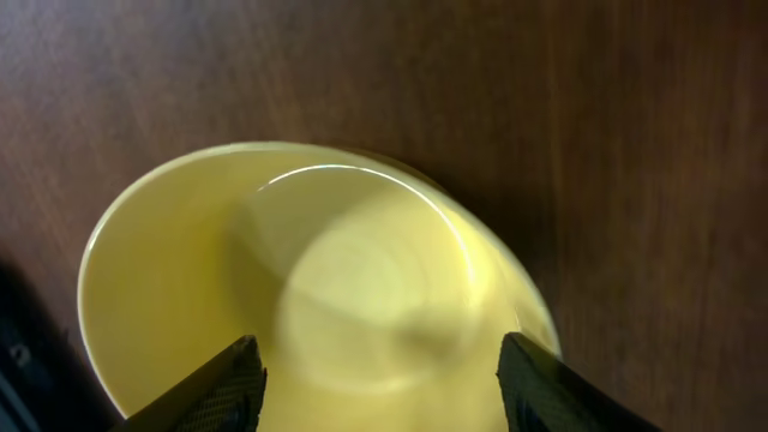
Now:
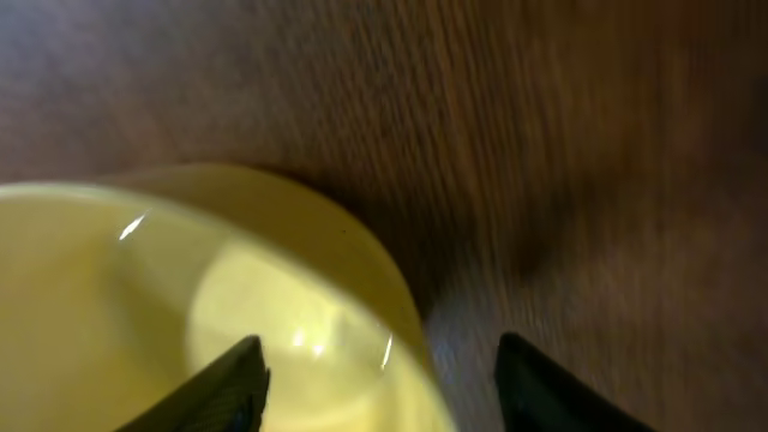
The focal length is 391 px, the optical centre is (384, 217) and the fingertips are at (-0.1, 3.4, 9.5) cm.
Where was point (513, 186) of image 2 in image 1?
[593, 189]
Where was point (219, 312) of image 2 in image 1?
[315, 280]
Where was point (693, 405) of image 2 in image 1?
[723, 399]
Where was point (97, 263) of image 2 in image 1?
[223, 224]
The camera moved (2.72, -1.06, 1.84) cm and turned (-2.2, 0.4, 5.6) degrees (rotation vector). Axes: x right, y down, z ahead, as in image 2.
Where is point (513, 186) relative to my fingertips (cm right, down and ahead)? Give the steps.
In image 1: (593, 189)
Lens distortion: small
Corrected for the turn = (593, 189) rotated by (2.2, -0.4, -5.6) degrees = (586, 154)
Shift in x = 586 - 513 = 73 px
Pixels from centre = 586 - 384 = 202 px
Depth = (focal length × move right - pixels from centre × move ahead) / shift = (391 × 2.72 - 202 × 1.84) / 73 = (1063.52 - 371.68) / 73 = 691.84 / 73 = 9.5 cm
Right of the camera = (x - centre x) × depth / focal length = (513 - 384) × 9.5 / 391 = 3.1 cm
Down from the camera = (y - centre y) × depth / focal length = (186 - 217) × 9.5 / 391 = -0.8 cm
Offset = (right, down, depth) - fingertips = (3.1, -0.8, 9.5) - (-0.1, 3.4, 9.5) = (3.2, -4.2, 0.0) cm
Between the fingers? no
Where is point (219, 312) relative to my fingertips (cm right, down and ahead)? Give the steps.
In image 1: (315, 280)
Lens distortion: small
Corrected for the turn = (315, 280) rotated by (2.2, -0.4, -5.6) degrees = (318, 271)
Shift in x = 318 - 219 = 99 px
Pixels from centre = 318 - 384 = -66 px
Depth = (focal length × move right - pixels from centre × move ahead) / shift = (391 × 2.72 - (-66) × 1.84) / 99 = (1063.52 - (-121.44)) / 99 = 1184.96 / 99 = 12.0 cm
Right of the camera = (x - centre x) × depth / focal length = (219 - 384) × 12.0 / 391 = -5.1 cm
Down from the camera = (y - centre y) × depth / focal length = (312 - 217) × 12.0 / 391 = 2.9 cm
Offset = (right, down, depth) - fingertips = (-5.1, 2.9, 12.0) - (-0.1, 3.4, 9.5) = (-5.0, -0.5, 2.5) cm
Between the fingers? no
